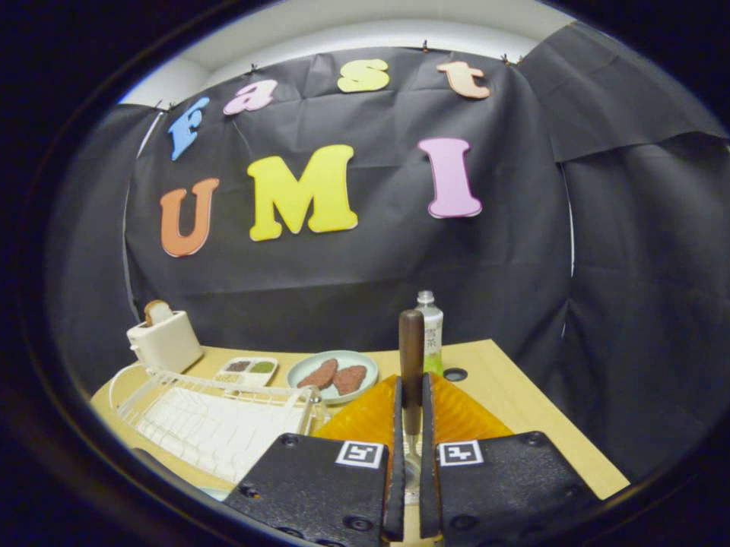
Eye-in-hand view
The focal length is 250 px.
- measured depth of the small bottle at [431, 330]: 41 cm.
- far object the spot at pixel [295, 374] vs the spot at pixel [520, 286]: The spot at pixel [520, 286].
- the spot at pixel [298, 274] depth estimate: 73 cm.
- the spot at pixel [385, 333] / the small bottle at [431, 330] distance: 35 cm.
